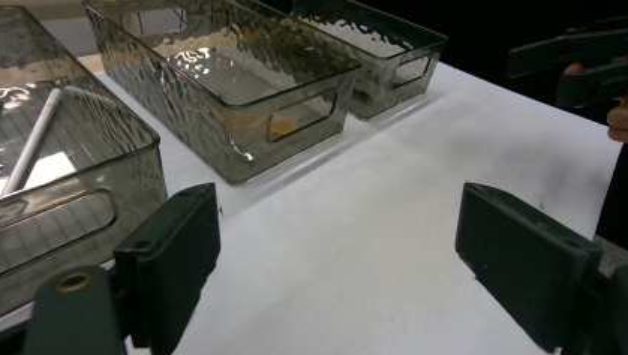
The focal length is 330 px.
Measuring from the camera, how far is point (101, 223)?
0.222 meters

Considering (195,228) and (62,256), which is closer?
(195,228)

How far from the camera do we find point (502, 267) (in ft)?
0.258

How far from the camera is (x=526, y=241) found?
71 millimetres

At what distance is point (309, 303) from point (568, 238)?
0.166m

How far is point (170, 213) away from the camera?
3.06 inches

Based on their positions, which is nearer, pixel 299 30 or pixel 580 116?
pixel 299 30

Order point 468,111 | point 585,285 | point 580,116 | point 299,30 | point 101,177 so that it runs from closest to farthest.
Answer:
point 585,285, point 101,177, point 299,30, point 468,111, point 580,116

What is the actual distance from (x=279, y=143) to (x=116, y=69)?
0.710 feet

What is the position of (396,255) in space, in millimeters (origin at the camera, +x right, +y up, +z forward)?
(62, -59, 244)

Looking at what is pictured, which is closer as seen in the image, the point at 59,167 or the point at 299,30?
the point at 59,167

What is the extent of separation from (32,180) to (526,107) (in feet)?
1.954

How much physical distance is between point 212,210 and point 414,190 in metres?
0.244

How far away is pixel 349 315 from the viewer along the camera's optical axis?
20.4 cm

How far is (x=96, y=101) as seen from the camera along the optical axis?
24.4 centimetres

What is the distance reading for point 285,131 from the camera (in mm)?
295

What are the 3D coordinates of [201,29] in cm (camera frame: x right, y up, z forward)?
(-15.4, 20.4, 44.4)

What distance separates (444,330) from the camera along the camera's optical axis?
20.6 centimetres

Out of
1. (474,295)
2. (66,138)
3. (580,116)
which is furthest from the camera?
(580,116)

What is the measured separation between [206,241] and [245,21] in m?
0.382

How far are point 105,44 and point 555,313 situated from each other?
1.369 ft

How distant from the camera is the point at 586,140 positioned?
1.434 ft

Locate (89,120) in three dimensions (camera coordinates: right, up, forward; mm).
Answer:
(-205, 52, 294)
